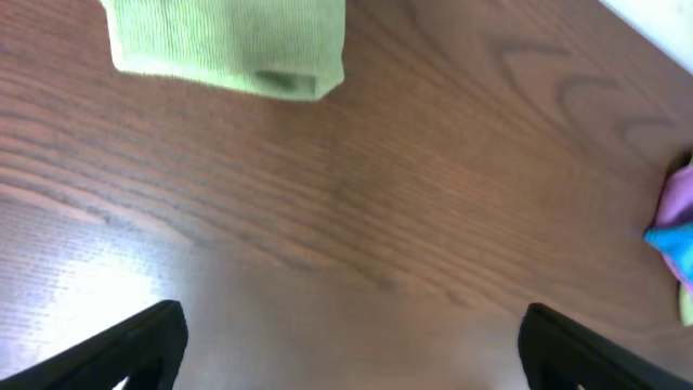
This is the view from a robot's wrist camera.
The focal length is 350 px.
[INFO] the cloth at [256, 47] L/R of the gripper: Left.
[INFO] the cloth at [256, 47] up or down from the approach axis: Up.
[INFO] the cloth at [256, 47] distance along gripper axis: 16 cm.
